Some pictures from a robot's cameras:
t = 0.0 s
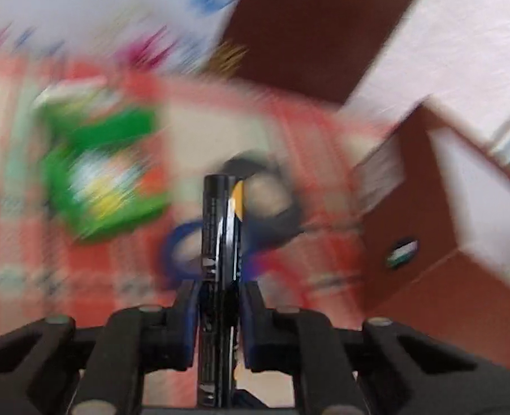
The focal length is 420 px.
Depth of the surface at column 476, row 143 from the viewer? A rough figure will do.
~0.37m.

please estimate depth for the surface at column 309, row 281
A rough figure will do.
~0.29m.

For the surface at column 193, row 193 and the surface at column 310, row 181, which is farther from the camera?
The surface at column 310, row 181.

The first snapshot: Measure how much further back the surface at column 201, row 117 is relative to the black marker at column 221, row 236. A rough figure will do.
~0.20m.

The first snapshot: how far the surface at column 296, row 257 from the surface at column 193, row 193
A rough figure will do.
~0.09m.

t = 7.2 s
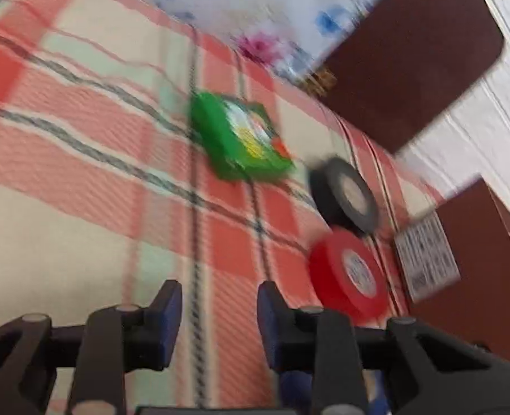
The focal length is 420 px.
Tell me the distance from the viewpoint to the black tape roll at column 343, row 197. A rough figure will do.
~0.32m.

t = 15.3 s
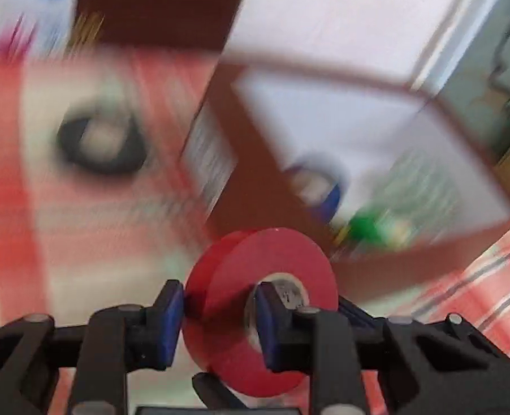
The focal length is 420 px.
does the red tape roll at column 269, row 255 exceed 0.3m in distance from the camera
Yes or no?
No.

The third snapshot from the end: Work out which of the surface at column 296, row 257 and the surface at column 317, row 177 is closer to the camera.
The surface at column 296, row 257.

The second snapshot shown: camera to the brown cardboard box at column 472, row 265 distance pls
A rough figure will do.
~0.30m.

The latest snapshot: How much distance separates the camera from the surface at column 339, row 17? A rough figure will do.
~0.59m.

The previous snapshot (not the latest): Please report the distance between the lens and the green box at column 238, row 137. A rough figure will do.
~0.25m.

